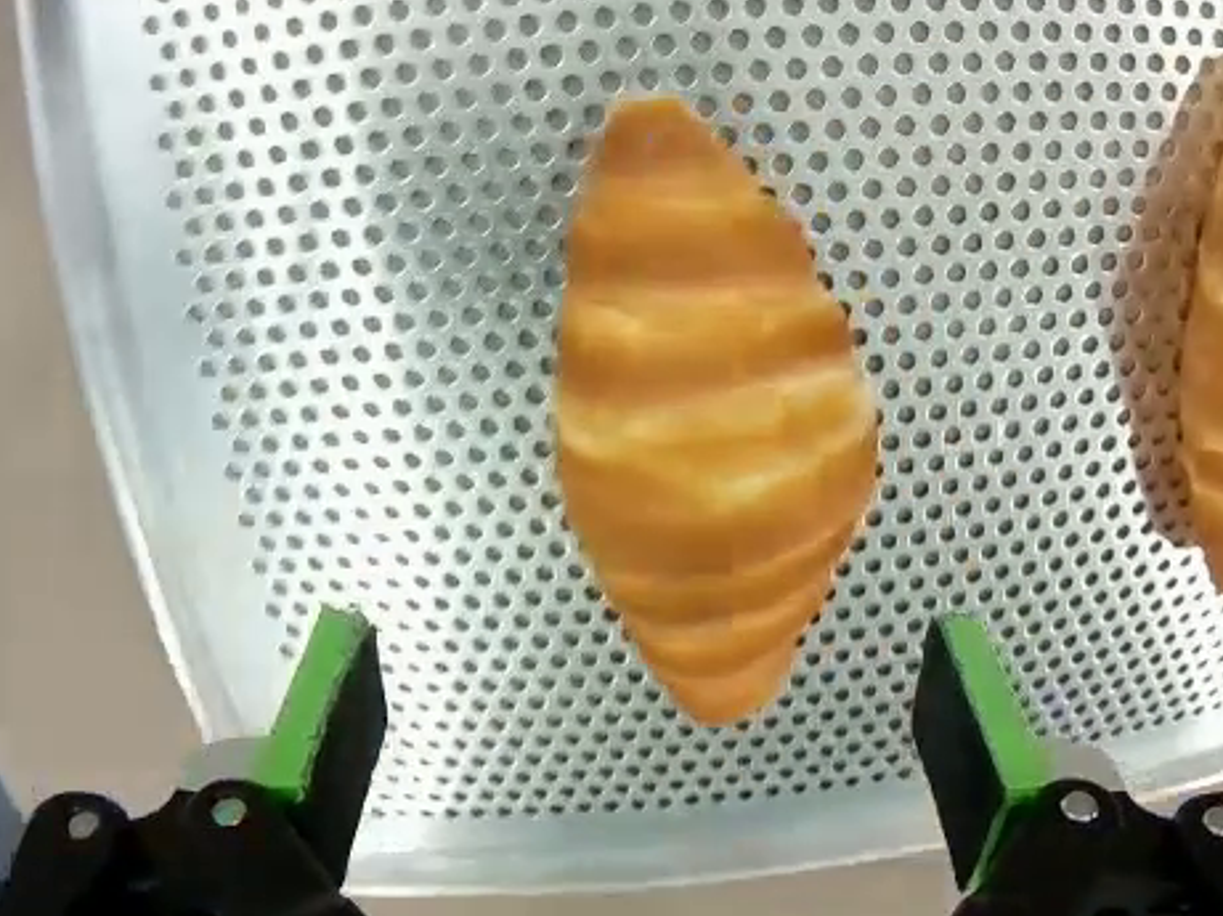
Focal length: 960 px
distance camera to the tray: 8 inches
